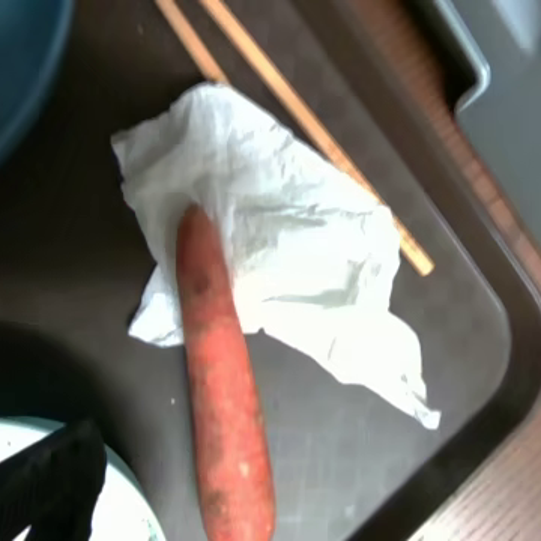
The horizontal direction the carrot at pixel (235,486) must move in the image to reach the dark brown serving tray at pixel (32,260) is left.
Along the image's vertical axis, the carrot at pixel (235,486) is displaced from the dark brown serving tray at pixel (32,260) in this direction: down.
